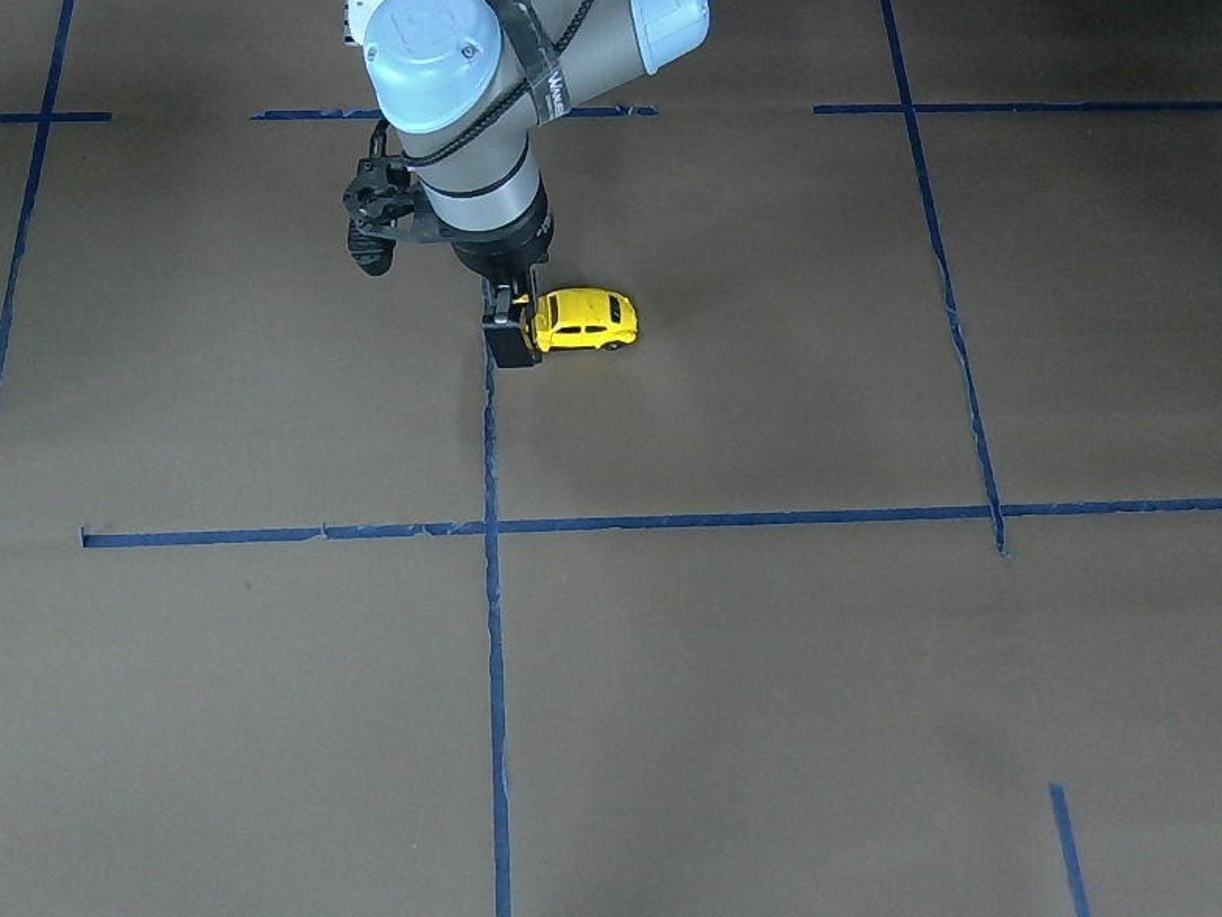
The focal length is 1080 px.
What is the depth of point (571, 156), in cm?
97.5
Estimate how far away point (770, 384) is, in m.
0.89
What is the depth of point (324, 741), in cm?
76.3
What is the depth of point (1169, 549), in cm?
84.9
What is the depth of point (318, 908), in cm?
72.3
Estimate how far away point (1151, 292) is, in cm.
95.2
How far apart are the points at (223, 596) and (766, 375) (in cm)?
46.4
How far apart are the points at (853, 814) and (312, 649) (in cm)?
40.4
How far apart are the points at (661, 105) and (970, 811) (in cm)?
64.9
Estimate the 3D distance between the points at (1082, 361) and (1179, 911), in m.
0.42
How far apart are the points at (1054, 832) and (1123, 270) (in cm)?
48.9
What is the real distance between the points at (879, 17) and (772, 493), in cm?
51.8
